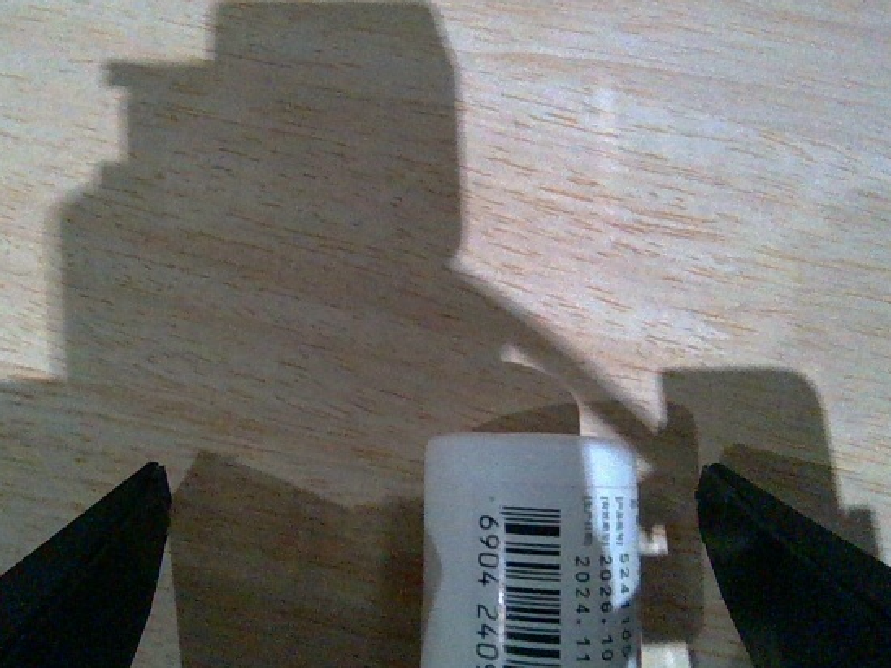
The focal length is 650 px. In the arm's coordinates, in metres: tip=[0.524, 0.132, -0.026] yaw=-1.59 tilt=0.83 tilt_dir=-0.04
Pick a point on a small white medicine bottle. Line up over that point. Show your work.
Small white medicine bottle: pixel (530, 582)
Going straight down, the gripper lands at: (426, 489)
Offset right in the picture ≈ 0.011 m
Offset up in the picture ≈ -0.013 m
Picture right, in the arm's axes = (cos(yaw), sin(yaw)) = (cos(-1.59), sin(-1.59)) = (-0.019, -1.000)
Picture up, in the arm's axes = (-sin(yaw), cos(yaw)) = (1.000, -0.019)
Move = offset right × picture right + offset up × picture up = 0.011 × (-0.019, -1.000) + (-0.013) × (1.000, -0.019) = (-0.013, -0.011) m
New position = tip + move = (0.524, 0.132) + (-0.013, -0.011) = (0.511, 0.121) m
Length of the move = √((-0.013)² + (-0.011)²) = 0.017 m
Already lined up (within 0.02 m)? 0.017 < 0.02, so yes
